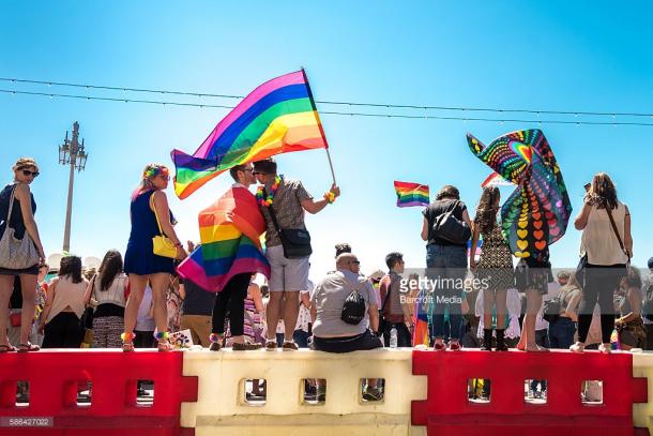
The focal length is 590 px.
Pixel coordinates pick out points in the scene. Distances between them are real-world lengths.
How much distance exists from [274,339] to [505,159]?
2.64 metres

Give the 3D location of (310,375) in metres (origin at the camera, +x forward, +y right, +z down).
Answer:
(4.89, -0.13, 1.30)

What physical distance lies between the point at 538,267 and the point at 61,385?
4188mm

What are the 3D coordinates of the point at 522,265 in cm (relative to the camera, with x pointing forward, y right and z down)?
(530, 176, 42)

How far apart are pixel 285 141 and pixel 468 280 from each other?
7.09ft

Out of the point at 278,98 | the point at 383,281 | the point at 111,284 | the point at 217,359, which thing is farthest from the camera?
the point at 383,281

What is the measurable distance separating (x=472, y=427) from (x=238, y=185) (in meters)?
2.91

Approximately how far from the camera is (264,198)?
531 cm

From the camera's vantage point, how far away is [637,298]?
670 cm

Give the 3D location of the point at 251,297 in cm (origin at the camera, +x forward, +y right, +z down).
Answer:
(791, -101, 106)

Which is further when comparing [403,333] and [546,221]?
[403,333]

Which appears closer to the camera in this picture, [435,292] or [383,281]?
[435,292]

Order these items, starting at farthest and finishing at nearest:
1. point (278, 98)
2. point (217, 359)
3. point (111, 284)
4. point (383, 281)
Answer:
point (383, 281)
point (111, 284)
point (278, 98)
point (217, 359)

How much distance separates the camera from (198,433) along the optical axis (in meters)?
4.77

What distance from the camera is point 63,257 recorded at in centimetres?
702

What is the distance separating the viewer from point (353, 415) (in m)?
4.87

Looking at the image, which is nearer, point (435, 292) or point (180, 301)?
point (435, 292)

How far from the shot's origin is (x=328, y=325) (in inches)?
200

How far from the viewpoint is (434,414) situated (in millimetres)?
4871

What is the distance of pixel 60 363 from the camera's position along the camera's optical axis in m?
4.85

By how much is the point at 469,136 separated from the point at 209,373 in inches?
124

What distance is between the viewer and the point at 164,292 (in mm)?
5277

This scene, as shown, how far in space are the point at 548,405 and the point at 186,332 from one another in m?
3.37
